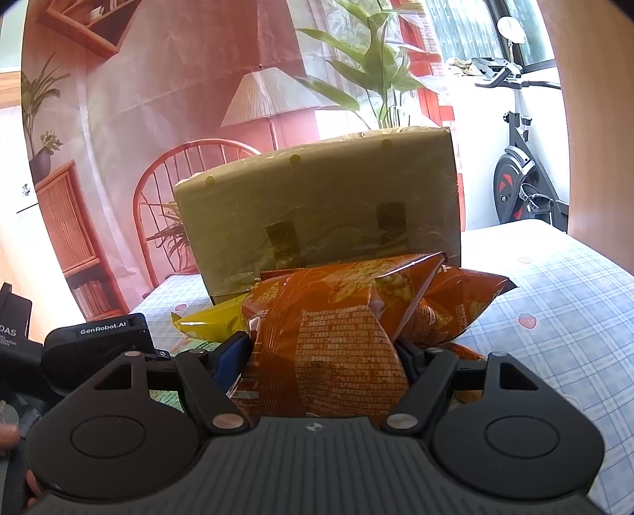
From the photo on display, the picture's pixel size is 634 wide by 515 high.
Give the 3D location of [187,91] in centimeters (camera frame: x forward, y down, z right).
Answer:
(56.7, -40.7, -29.8)

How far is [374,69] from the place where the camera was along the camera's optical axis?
60.3 centimetres

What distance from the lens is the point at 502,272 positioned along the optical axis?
0.371m

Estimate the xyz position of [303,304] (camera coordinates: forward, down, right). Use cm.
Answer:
(11.7, 1.6, -0.4)

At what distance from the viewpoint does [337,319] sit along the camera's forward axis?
106 millimetres

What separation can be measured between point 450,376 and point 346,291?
0.052 metres

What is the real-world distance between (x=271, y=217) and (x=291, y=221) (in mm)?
20

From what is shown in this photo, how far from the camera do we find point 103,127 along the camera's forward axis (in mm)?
556

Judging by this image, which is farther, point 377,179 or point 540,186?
point 540,186

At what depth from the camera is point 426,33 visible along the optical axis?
57.1 cm

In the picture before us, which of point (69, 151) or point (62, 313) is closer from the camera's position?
point (69, 151)

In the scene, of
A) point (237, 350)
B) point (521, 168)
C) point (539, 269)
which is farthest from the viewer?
point (521, 168)

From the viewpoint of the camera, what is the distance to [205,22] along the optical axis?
50.3cm

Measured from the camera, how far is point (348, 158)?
0.845 ft

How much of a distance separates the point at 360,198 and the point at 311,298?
17.9 cm

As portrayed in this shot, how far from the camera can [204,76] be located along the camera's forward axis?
1.838 ft

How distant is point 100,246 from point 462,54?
2.154 m

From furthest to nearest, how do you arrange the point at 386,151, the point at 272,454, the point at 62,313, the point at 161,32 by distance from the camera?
the point at 62,313, the point at 161,32, the point at 386,151, the point at 272,454

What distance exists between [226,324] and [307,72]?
616mm

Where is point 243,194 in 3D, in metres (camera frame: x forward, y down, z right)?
(0.280, -0.068, -0.069)

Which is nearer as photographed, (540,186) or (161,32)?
(161,32)

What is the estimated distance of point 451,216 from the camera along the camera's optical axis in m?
0.275

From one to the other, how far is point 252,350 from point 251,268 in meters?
0.202
